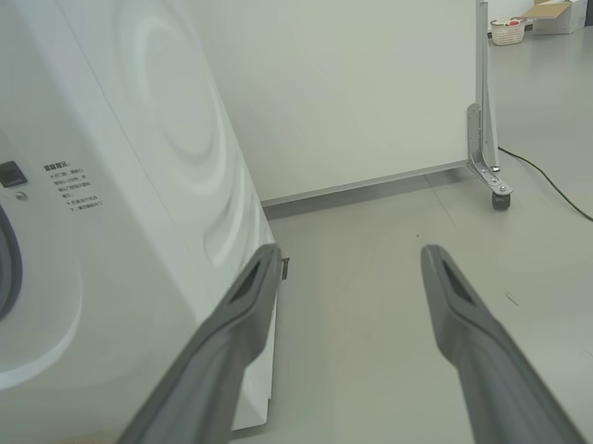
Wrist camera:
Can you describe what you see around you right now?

On my left is a white appliance that looks like a front-loading washing machine, and behind it stands a large white panel on a wheeled metal frame. The floor is smooth and grey, with a thin dark cable on the right and a basket and an open cardboard box in the far corner. My two grey gripper fingers reach into the view from the bottom.

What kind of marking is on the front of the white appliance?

It has several short lines of small dark printed text.

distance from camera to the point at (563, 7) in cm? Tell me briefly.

It's 256.4 centimetres away.

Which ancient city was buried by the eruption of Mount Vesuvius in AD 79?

Pompeii was buried by that eruption, along with nearby towns such as Herculaneum.

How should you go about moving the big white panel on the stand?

Push it slowly by its metal frame so it rolls without tipping, and keep its wheels clear of the cable on the floor.

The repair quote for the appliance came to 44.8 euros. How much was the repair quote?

44.8 euros.

